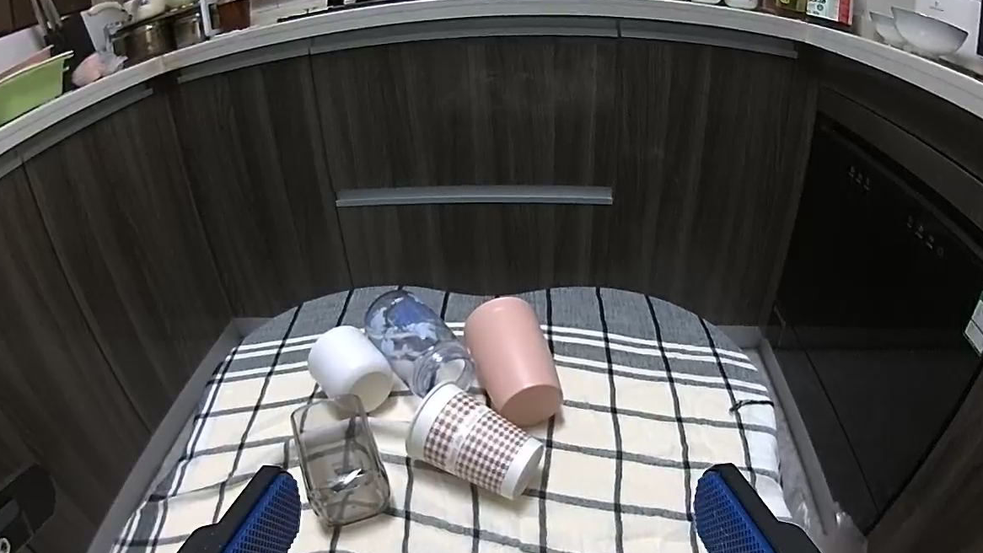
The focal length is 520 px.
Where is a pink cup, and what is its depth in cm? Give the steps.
Position in the image: (514, 365)
Endpoints: (491, 300), (535, 424)
Size in pixels = √((535 - 491)² + (424 - 300)²) = 132 px
Physical size ≈ 12.5 cm
Depth = focal length × physical size / size in pixels = 520 × 12.5 / 132 = 49.2 cm
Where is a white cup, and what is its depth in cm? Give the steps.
Position in the image: (346, 361)
Endpoints: (321, 336), (380, 404)
Size in pixels = √((380 - 321)² + (404 - 336)²) = 90 px
Physical size ≈ 8.5 cm
Depth = focal length × physical size / size in pixels = 520 × 8.5 / 90 = 49.1 cm
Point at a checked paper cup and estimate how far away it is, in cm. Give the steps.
Position in the image: (458, 433)
Endpoints: (461, 478), (493, 410)
Size in pixels = √((493 - 461)² + (478 - 410)²) = 75 px
Physical size ≈ 5.9 cm
Depth = focal length × physical size / size in pixels = 520 × 5.9 / 75 = 40.9 cm
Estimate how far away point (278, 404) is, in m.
0.501
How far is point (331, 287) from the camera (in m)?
1.234
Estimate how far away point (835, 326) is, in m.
0.817
